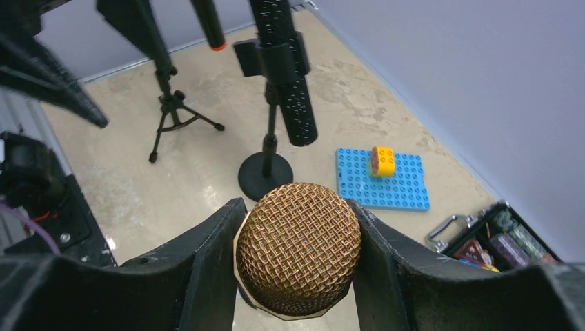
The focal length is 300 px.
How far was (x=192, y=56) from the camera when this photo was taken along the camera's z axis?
2.383 ft

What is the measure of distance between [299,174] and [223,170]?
0.504ft

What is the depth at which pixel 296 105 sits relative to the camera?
342mm

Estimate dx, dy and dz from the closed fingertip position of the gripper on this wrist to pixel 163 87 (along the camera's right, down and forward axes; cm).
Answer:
(-22.6, -16.6, 35.7)

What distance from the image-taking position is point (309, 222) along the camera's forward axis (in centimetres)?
10.4

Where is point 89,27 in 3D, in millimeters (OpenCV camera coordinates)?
(-435, -297, 617)

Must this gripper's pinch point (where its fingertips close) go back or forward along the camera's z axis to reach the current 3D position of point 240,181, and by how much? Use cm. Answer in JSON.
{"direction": "forward", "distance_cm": 43.9}

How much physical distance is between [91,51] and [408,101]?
2.455ft

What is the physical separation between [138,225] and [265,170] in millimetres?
247

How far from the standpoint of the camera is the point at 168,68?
0.278 meters

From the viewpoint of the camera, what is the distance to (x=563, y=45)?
1.570ft

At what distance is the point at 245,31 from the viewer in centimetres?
80.1

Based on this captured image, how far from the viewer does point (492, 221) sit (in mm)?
603

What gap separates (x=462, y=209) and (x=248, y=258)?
2.223 ft

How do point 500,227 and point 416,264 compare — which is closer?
point 416,264

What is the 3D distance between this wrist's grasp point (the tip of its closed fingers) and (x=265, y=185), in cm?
44.0

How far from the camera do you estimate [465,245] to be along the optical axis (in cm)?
57.8

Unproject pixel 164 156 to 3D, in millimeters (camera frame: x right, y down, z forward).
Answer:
(-267, -27, 596)

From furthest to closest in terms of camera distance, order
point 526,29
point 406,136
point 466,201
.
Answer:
point 406,136 > point 466,201 > point 526,29

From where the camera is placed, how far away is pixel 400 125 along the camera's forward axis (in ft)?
2.376

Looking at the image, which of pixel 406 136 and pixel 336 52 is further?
pixel 336 52

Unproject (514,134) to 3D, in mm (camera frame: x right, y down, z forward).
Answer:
(439, -70, 599)

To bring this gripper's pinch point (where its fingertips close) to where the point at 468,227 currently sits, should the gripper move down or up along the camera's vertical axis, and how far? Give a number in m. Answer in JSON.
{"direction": "down", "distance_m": 0.088}

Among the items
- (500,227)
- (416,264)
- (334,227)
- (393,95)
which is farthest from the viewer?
(393,95)

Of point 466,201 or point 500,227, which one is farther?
point 466,201

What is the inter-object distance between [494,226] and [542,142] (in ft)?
0.604

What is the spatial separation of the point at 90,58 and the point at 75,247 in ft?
1.389
